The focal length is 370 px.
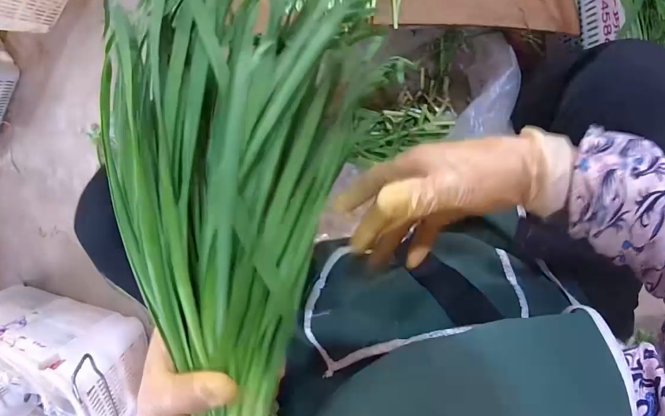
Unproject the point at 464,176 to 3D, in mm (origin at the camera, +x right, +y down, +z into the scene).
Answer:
(81, -19, 214)

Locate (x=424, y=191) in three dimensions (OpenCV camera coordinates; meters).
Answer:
(0.052, -0.009, 0.204)

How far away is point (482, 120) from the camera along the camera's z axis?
494 millimetres

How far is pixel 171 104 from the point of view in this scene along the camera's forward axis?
0.20 metres

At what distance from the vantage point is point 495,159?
215 mm

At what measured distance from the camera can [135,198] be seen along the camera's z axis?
0.648 ft

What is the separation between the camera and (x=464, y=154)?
8.89 inches

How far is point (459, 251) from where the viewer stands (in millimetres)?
335

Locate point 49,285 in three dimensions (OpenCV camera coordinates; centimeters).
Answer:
(-83.6, 23.8, 82.9)

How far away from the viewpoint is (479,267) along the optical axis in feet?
1.03

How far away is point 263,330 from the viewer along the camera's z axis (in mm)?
194

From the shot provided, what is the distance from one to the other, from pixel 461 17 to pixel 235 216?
1.456ft

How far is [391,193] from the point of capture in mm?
197

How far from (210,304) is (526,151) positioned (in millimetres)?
214
